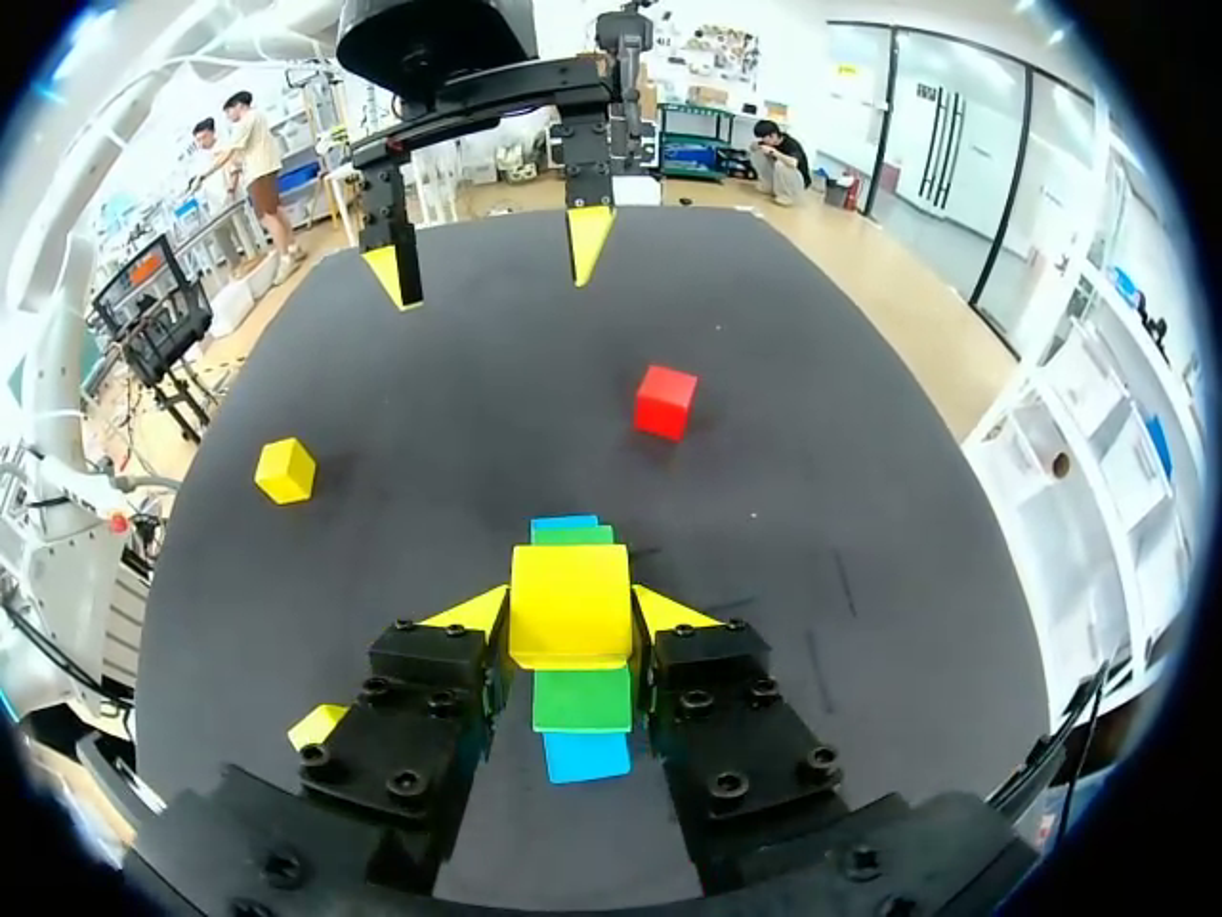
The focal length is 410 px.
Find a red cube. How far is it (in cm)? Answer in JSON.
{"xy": [669, 390], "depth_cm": 22.9}
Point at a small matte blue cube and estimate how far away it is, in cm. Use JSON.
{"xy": [579, 755], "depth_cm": 11.5}
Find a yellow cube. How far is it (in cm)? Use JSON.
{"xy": [287, 467], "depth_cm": 20.1}
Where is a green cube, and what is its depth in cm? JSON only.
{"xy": [575, 702], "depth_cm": 10.6}
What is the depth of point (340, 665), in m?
0.157
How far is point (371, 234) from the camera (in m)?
0.163
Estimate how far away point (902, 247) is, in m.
2.539
